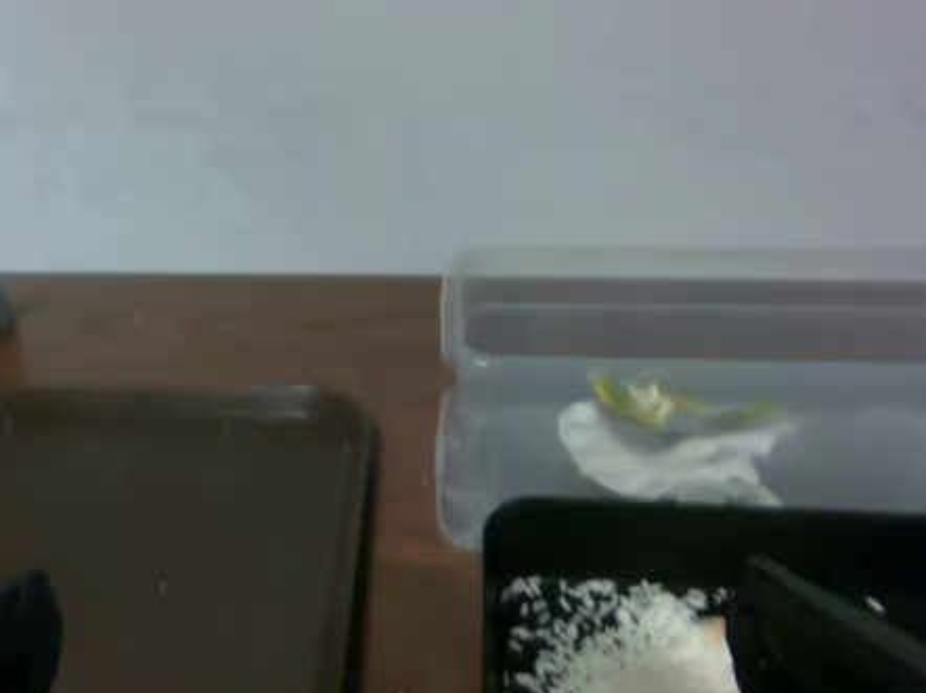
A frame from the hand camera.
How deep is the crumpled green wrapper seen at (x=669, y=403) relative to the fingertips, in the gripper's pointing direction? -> 21.9 centimetres
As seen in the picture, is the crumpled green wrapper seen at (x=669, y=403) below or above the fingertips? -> above
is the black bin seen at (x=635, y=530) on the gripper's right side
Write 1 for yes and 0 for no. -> 1
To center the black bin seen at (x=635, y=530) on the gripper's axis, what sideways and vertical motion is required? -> right: 11.0 centimetres; down: 11.2 centimetres
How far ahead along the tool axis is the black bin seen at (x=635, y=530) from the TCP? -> 16.7 centimetres
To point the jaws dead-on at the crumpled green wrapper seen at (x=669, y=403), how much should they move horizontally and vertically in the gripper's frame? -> right: 13.7 centimetres; down: 7.6 centimetres
